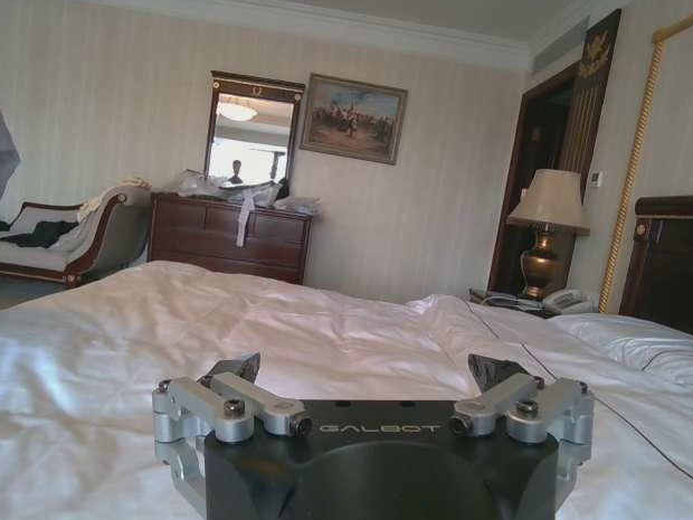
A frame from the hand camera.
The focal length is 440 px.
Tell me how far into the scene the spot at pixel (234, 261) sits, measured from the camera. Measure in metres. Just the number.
3.220
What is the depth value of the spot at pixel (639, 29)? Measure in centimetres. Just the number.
225.0
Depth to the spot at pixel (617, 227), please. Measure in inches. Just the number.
86.3
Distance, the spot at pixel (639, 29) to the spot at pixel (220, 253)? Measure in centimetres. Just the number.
286.1
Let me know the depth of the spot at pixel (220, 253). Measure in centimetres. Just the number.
320.9
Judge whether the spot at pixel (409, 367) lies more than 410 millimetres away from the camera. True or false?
true
